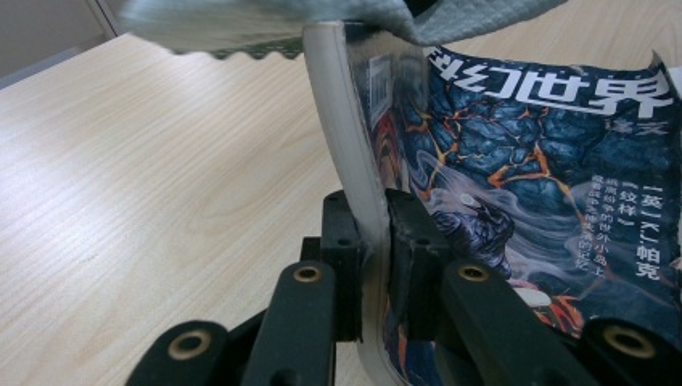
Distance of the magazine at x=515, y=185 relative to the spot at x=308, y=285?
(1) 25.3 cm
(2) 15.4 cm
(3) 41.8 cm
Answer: 2
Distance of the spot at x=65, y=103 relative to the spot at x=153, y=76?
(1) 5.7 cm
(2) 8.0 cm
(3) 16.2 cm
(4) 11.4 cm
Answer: 2
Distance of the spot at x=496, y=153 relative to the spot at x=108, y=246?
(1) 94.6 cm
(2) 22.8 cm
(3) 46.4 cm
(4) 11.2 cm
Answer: 2
